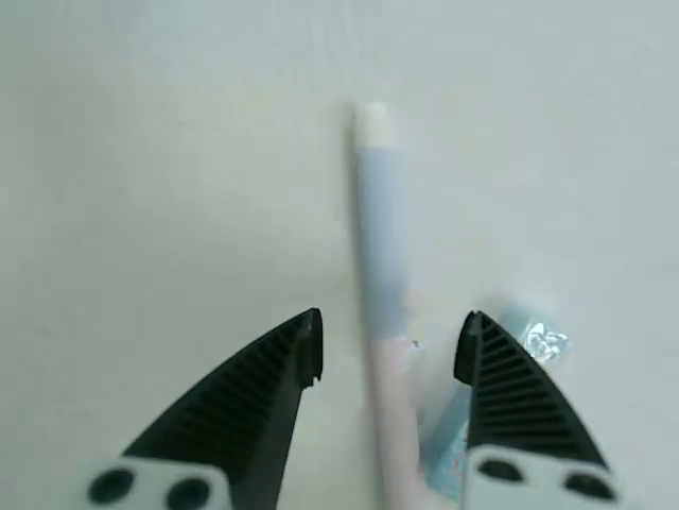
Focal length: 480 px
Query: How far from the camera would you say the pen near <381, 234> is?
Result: about 162 millimeters
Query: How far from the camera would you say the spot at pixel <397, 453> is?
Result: about 164 millimeters
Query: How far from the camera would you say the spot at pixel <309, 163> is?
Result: about 161 millimeters
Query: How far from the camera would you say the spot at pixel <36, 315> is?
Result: about 168 millimeters
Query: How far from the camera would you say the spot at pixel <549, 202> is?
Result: about 159 millimeters
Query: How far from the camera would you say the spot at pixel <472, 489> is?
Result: about 74 millimeters
